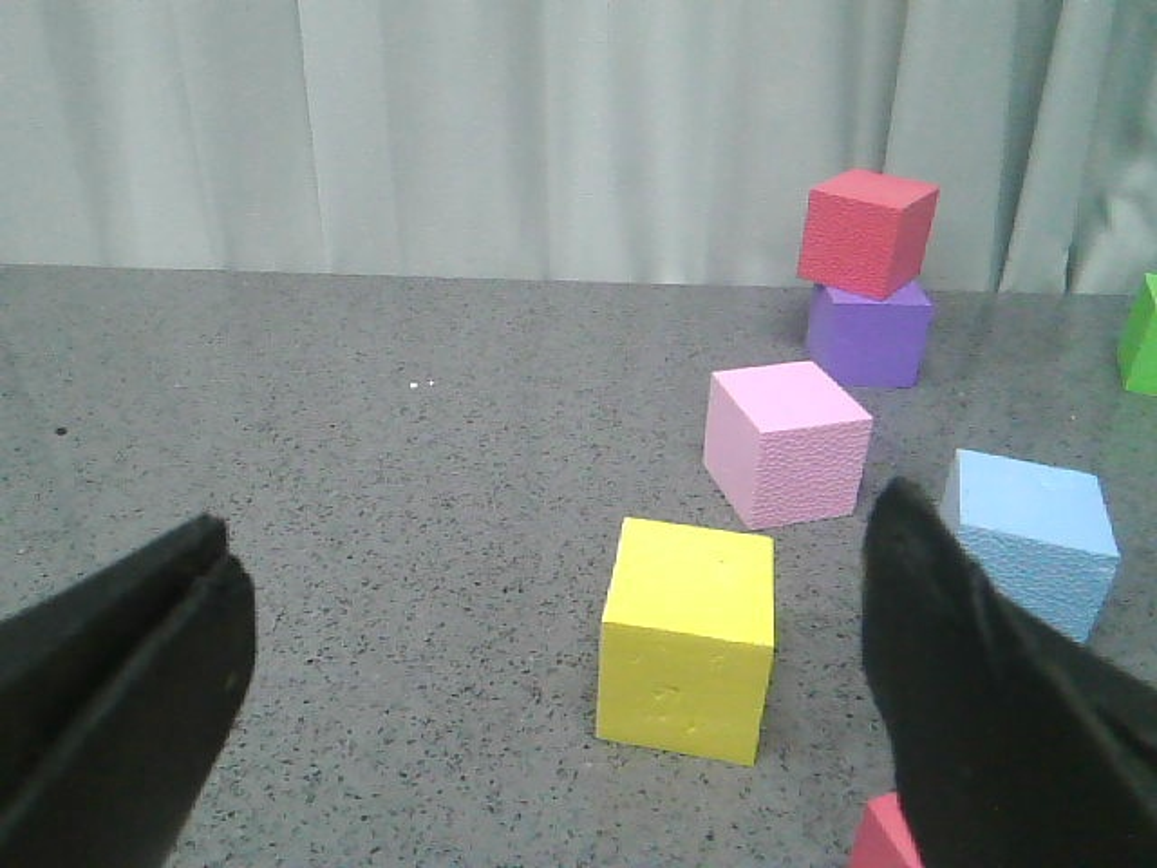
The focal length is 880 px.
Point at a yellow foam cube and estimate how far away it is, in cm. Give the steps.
Location: (689, 615)
Edges: (672, 748), (703, 528)
Size in the image = √((703 - 672)² + (748 - 528)²) = 222 px
Actual size ≈ 8.3 cm
Distance = focal length · actual size / size in the image = 880 · 8.3 / 222 = 32.9 cm
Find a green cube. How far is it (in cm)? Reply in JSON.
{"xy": [1130, 353], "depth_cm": 59.5}
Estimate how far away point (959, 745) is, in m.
0.084
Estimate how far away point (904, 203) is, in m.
0.540
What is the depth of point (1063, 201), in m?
0.696
